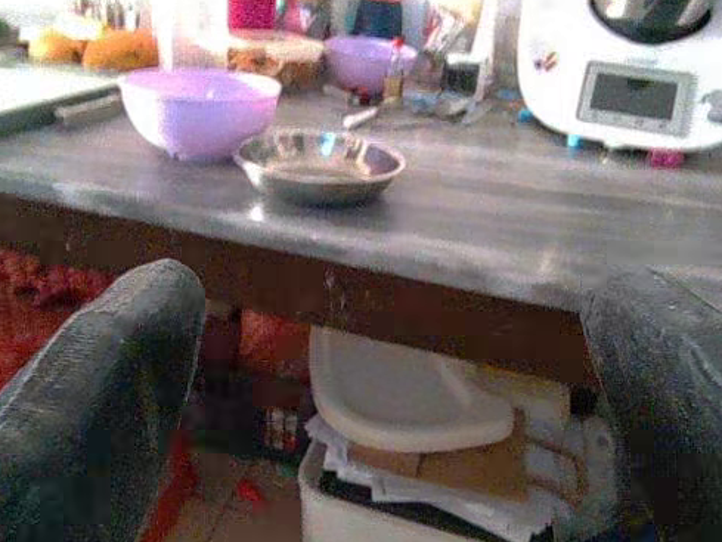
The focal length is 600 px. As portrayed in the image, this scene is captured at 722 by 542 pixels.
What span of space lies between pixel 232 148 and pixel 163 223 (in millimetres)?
110

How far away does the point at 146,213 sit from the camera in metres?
0.439

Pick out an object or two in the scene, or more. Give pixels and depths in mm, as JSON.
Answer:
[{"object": "lilac bowl", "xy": [201, 111], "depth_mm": 476}, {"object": "steel dish", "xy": [321, 166], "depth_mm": 511}]

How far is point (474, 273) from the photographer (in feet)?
1.288

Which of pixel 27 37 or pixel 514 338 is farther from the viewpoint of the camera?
pixel 27 37

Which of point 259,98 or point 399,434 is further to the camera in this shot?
point 399,434

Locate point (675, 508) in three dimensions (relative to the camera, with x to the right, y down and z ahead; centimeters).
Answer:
(3.9, 3.0, 7.6)

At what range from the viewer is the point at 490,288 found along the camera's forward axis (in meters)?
0.393

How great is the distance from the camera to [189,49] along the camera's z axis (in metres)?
0.693

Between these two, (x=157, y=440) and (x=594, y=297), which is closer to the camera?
(x=157, y=440)

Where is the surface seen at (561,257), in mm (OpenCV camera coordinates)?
(139, -10, 417)

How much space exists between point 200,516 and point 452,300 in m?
0.834

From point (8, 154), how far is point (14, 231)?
0.065m

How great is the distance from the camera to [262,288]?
46.2 centimetres

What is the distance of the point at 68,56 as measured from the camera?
2.594 ft

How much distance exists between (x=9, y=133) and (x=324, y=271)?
34.2 centimetres

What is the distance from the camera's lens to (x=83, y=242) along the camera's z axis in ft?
1.582

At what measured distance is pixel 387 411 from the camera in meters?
0.891
